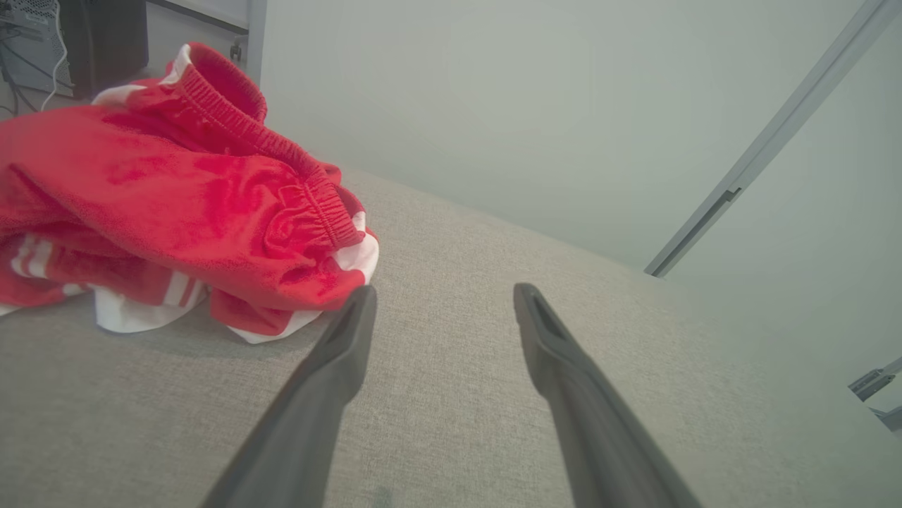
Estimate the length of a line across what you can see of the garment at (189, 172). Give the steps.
Physical size ≈ 16.1 cm
Edges: (189, 44), (189, 309)
Size in the image = 309 - 44 = 265 px
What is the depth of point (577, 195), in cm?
73.6
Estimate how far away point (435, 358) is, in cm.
23.2
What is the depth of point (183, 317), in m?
0.195
